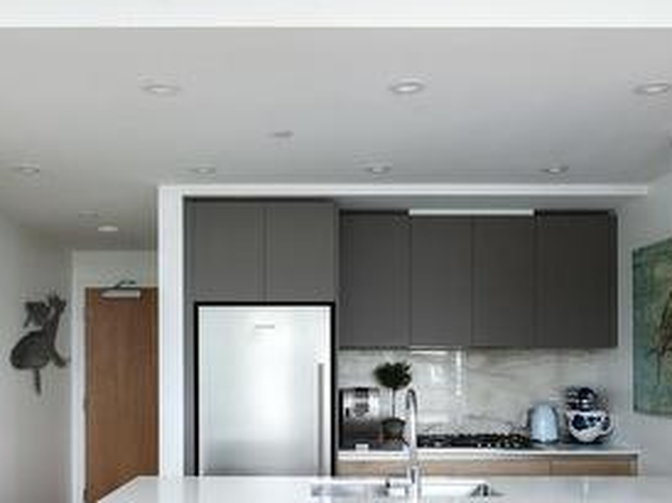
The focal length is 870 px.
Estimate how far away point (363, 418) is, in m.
5.58
